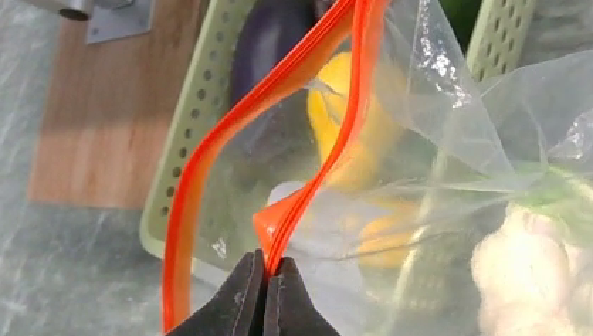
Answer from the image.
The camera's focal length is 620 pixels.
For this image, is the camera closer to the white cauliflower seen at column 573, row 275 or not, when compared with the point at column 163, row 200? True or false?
true
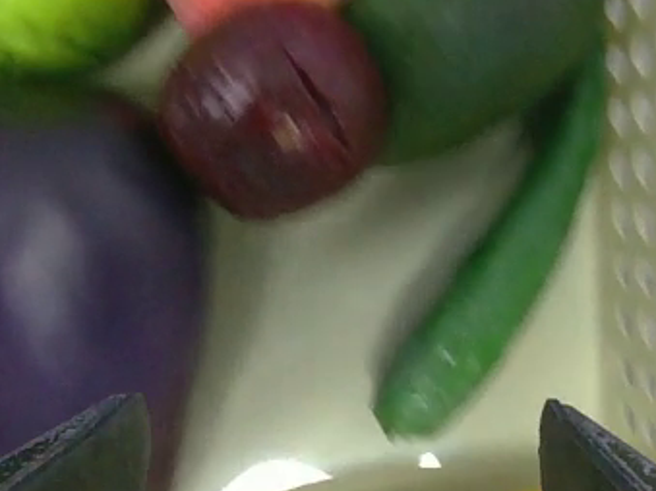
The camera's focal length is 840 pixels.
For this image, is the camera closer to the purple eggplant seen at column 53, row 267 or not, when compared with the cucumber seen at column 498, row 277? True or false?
true
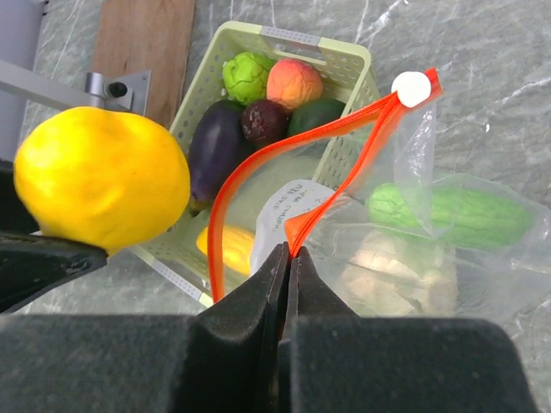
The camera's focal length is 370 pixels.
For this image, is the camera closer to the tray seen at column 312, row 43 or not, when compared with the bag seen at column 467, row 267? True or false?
false
